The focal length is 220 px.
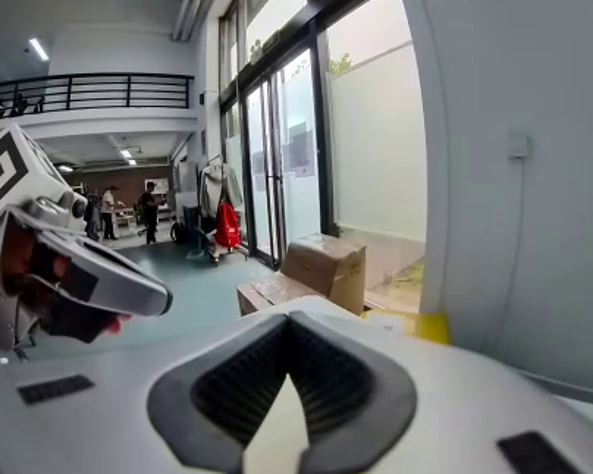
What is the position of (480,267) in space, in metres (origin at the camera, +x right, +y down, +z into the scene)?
(0.728, 0.144, 0.752)

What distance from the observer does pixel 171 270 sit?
287.4cm

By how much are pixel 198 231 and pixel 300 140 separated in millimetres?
2252

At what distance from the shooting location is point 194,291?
2338 mm

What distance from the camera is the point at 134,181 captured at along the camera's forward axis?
4796 millimetres

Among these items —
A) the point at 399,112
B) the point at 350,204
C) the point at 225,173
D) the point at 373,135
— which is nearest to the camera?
the point at 399,112

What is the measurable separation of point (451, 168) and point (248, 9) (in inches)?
150.68

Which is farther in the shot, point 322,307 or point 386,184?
point 386,184

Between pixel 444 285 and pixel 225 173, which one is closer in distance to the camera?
pixel 444 285

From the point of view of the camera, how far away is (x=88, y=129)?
2951mm

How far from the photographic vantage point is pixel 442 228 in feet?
2.799

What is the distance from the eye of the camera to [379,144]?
134.4 centimetres

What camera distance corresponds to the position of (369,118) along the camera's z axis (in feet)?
4.435

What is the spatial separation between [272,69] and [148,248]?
3863 mm

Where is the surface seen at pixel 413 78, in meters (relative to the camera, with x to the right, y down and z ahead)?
(0.705, -0.906, 1.023)

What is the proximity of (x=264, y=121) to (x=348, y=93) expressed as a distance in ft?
3.953

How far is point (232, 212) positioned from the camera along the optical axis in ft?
9.434

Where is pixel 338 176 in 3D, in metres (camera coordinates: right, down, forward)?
(0.337, -0.474, 1.707)

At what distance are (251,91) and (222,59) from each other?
1696mm

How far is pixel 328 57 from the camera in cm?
147.7

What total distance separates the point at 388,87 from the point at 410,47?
0.937 feet

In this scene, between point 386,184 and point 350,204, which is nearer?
point 386,184

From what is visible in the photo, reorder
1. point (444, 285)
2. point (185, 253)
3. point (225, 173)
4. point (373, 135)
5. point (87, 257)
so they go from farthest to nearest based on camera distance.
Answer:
point (185, 253) → point (225, 173) → point (373, 135) → point (444, 285) → point (87, 257)
